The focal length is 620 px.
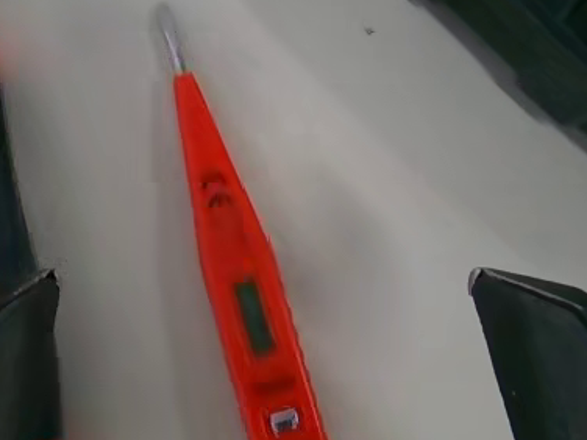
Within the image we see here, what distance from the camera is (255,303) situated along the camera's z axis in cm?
13.6

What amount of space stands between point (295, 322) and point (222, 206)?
32 millimetres

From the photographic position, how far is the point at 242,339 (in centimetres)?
13.4

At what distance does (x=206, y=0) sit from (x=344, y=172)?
55mm

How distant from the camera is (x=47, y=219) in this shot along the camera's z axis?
0.451ft

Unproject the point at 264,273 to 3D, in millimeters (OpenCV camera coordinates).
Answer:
(-7, 12, 138)

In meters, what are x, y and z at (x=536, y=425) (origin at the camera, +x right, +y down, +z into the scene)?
(0.033, 0.029, 0.088)

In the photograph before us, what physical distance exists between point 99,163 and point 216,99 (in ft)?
0.106

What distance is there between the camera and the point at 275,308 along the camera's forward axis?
13.6 cm

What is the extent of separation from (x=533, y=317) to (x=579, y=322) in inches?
0.45

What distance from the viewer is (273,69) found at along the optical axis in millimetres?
154

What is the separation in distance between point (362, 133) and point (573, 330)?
0.280ft

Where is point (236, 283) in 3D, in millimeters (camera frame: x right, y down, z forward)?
(-13, 14, 136)

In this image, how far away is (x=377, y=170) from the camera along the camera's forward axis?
0.505ft

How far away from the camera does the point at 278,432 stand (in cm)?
13.0

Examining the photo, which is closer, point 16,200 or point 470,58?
point 16,200

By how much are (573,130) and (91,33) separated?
12.1 centimetres

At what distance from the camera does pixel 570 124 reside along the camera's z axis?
160 millimetres

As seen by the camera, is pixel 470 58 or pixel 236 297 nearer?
pixel 236 297

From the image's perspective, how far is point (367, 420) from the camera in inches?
5.58
